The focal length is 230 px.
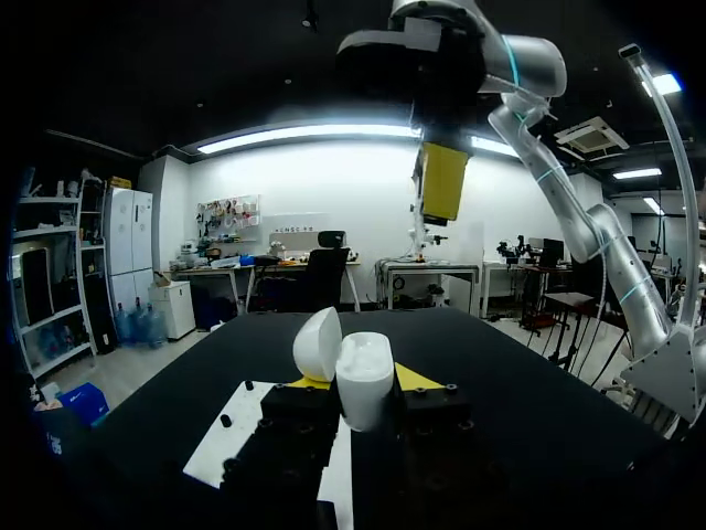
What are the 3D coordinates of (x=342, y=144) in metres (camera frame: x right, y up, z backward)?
(-0.380, 1.914, -2.929)

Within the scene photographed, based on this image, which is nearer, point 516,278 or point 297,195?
point 297,195

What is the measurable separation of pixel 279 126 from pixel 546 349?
13.219ft

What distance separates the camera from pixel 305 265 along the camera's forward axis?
8.011ft

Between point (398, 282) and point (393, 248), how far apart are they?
0.519 m

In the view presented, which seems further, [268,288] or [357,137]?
[357,137]

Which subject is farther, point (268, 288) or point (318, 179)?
point (318, 179)

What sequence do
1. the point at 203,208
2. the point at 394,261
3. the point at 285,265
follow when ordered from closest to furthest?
1. the point at 285,265
2. the point at 394,261
3. the point at 203,208

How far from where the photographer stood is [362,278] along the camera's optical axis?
3097mm

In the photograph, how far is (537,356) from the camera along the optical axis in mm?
340

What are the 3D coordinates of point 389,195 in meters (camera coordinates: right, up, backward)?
(0.284, 1.116, -3.032)

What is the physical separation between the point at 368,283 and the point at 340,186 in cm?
137.9

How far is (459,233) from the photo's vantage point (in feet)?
10.160

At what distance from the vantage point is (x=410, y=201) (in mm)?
3053

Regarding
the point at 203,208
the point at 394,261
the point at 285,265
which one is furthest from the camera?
the point at 203,208

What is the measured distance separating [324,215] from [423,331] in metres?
2.748

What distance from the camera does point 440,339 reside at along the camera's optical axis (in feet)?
1.539

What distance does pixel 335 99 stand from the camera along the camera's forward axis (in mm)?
2315

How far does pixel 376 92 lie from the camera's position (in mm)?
2315

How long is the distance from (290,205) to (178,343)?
7.431 feet

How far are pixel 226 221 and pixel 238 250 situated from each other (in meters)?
0.490

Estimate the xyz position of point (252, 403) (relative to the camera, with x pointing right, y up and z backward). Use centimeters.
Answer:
(-14.8, -15.8, -23.6)

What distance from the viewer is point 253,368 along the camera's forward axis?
0.337 meters
